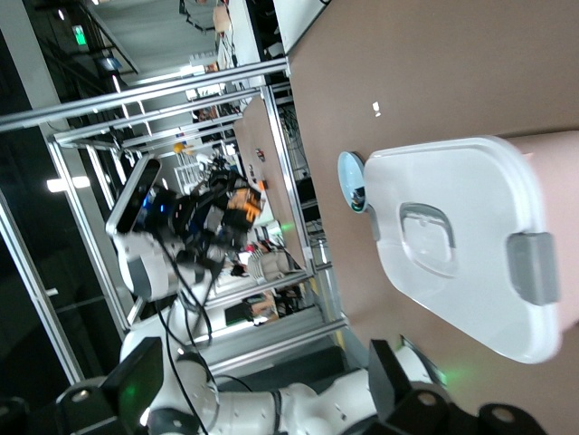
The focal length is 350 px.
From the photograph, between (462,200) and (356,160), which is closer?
(462,200)

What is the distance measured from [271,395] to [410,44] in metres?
0.859

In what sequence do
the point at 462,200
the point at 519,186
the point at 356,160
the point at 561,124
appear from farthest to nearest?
the point at 356,160
the point at 561,124
the point at 462,200
the point at 519,186

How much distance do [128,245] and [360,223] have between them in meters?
0.797

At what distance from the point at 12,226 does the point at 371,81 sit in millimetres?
1370

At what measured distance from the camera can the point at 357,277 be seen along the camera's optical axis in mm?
1282

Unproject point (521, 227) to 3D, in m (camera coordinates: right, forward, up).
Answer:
(0.201, 0.304, -0.008)

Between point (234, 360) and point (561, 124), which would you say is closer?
point (561, 124)

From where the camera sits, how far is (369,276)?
1.161m

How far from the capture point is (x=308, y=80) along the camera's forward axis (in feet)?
3.897

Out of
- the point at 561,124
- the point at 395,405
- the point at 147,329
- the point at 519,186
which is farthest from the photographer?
the point at 147,329

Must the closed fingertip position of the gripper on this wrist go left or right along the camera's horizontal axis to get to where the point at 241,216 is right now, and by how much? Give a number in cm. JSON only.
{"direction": "left", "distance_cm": 5.4}

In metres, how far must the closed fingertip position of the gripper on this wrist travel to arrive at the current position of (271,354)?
1.605

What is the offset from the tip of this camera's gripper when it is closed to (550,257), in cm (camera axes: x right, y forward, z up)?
(23.3, 13.4, 2.6)

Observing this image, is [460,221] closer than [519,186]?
No

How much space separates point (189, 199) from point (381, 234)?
0.315 m

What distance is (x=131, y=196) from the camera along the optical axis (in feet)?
1.368

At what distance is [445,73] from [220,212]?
0.417 m

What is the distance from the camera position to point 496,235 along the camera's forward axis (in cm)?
33.3

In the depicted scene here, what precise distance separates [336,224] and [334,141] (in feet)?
1.150

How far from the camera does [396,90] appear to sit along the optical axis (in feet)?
2.288

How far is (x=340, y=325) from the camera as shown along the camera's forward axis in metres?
1.684

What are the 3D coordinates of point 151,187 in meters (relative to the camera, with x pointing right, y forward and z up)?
(-0.172, 0.429, 0.039)

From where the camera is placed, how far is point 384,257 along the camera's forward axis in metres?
0.597

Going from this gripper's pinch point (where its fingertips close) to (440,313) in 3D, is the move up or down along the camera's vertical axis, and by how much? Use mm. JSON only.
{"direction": "down", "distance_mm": 68}

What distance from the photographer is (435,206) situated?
1.359 ft

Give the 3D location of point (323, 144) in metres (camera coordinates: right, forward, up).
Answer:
(0.110, 1.218, 0.259)
